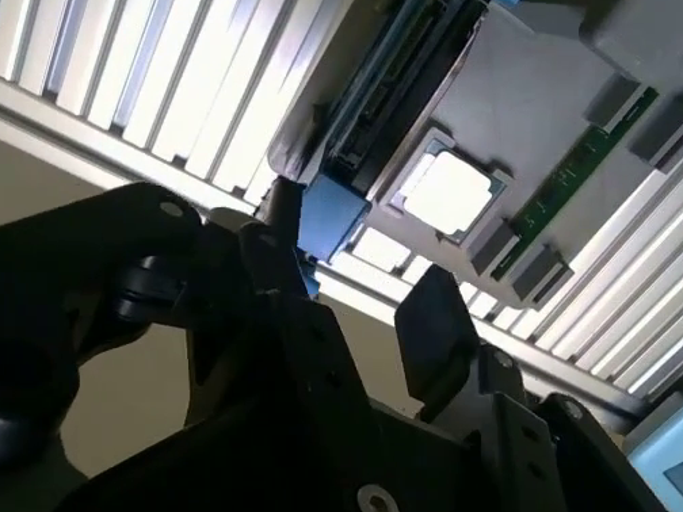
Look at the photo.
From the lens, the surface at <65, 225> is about 3.5in away.
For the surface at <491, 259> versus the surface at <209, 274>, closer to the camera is the surface at <209, 274>.
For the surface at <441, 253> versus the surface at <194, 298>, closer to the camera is the surface at <194, 298>.
